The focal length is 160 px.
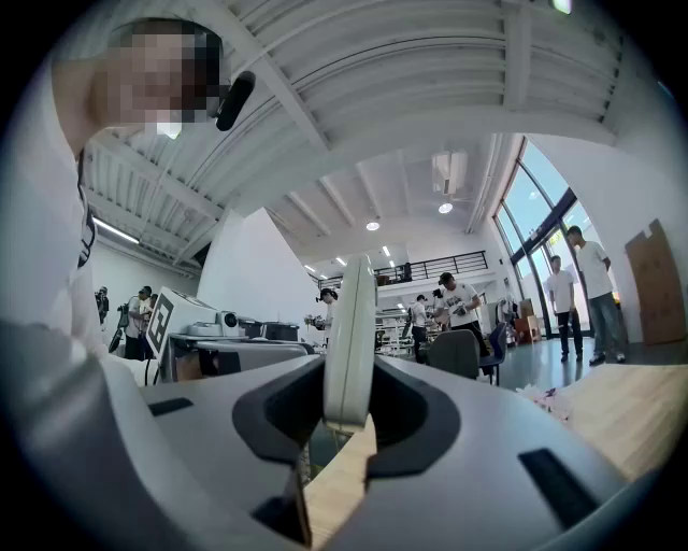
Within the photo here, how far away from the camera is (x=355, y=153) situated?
4.265 ft

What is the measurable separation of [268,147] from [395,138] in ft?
4.172

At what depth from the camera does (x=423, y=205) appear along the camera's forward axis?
5630 millimetres

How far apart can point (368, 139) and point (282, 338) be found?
2.971 meters

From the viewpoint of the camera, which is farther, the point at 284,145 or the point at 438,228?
the point at 438,228

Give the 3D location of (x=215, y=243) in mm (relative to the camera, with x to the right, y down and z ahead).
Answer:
(-1694, -395, 1709)

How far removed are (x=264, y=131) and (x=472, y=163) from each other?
5.384 meters

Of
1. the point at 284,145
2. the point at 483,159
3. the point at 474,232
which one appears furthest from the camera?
the point at 474,232

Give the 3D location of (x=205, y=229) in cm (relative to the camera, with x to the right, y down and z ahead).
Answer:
(-238.6, -75.2, 214.6)

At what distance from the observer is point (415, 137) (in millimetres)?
1118

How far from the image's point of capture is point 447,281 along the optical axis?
189.4 cm

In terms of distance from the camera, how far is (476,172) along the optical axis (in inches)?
147.51

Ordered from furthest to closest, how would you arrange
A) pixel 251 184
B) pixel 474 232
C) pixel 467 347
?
pixel 474 232 > pixel 251 184 > pixel 467 347

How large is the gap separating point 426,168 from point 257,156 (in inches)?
192.61

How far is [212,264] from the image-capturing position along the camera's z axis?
161.6 cm

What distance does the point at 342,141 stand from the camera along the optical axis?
1288 mm

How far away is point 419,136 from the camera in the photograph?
1.106 metres

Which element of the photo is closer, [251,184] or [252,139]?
[252,139]

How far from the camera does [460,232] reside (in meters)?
5.746

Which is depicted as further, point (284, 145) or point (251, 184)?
point (251, 184)

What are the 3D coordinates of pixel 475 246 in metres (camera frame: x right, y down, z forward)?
(5.009, -1.098, 5.416)

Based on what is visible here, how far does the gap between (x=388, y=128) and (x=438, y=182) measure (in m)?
4.392

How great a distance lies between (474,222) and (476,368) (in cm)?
626.4
